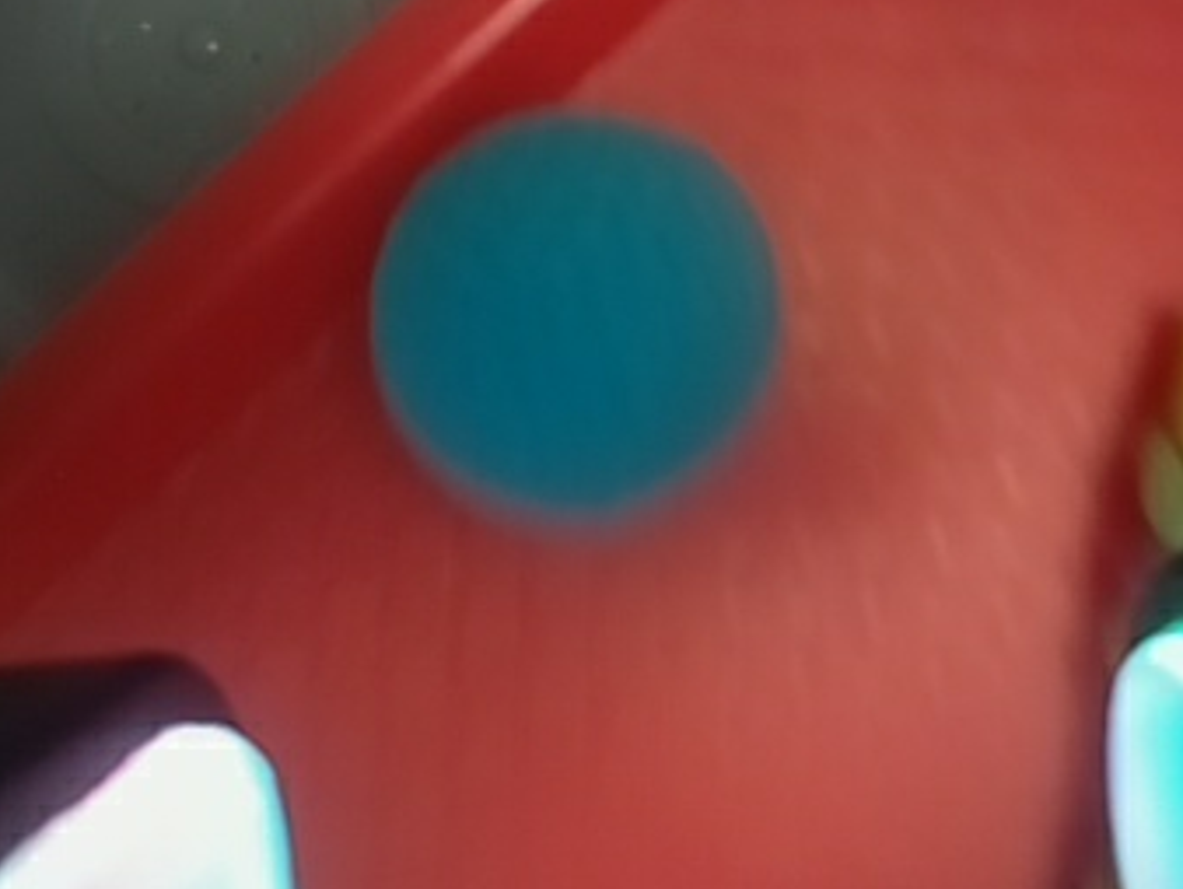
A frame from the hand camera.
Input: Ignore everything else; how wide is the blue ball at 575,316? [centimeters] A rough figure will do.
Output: 4cm
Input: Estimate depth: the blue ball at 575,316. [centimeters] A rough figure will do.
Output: 11cm
